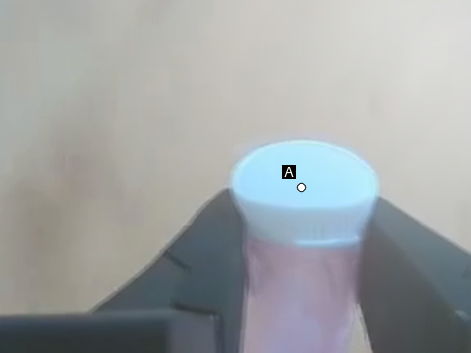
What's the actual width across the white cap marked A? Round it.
approximately 1 inch
